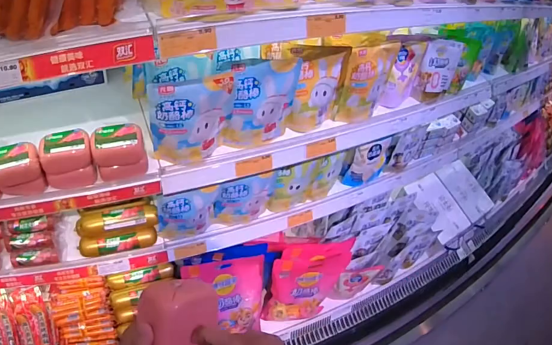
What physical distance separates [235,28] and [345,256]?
2.655 feet

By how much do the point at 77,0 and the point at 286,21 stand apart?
13.54 inches

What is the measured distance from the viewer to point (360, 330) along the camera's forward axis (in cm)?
160.3

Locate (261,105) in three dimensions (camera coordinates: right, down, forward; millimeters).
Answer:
(-29, -137, 762)

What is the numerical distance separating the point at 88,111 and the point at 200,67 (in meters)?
0.320

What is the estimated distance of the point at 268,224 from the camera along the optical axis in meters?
1.139

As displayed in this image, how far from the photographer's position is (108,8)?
46.6cm

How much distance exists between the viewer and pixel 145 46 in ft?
1.618

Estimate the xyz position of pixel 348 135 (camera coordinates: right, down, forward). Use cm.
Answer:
(19.2, -8.8, 95.3)

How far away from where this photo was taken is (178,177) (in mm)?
766

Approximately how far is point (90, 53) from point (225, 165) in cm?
40.9

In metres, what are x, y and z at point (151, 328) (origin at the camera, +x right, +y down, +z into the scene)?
(-0.106, 0.152, 0.320)

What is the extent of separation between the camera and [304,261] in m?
1.098

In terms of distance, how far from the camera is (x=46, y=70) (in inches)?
16.99

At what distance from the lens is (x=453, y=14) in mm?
803

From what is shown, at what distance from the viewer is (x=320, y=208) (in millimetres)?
1225
